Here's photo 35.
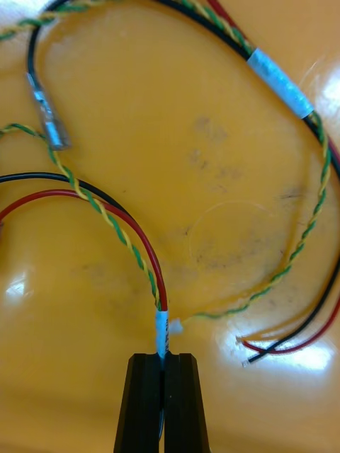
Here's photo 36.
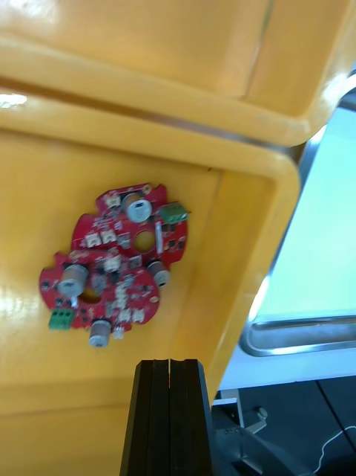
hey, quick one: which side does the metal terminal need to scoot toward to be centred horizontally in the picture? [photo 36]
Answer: Right
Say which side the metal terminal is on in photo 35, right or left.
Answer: Left
